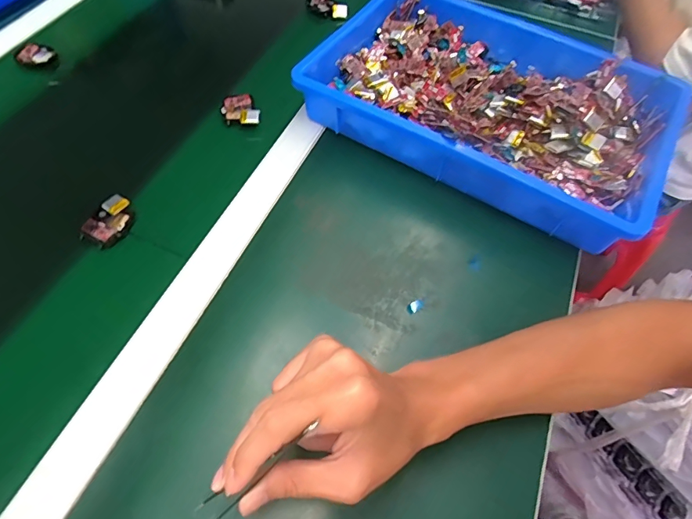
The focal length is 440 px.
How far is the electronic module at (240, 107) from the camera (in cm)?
51.7
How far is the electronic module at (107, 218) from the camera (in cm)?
43.1
